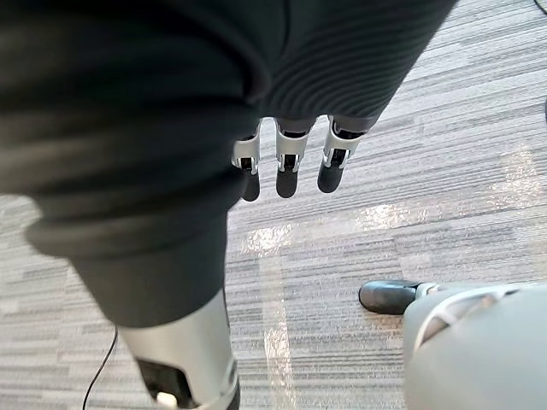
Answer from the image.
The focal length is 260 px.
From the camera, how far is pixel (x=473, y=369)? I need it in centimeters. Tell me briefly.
Measured from the camera, pixel (x=473, y=369) is 18 cm away.

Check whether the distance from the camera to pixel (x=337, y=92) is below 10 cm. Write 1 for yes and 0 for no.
1

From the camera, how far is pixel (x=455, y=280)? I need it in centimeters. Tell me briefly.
From where the picture was taken, pixel (x=455, y=280) is about 50 cm away.

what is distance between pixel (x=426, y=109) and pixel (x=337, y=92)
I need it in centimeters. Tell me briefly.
Between pixel (x=426, y=109) and pixel (x=337, y=92), the distance is 66 cm.

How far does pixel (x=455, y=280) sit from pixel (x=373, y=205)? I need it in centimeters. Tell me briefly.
The direct distance between pixel (x=373, y=205) and pixel (x=455, y=280) works out to 21 cm.

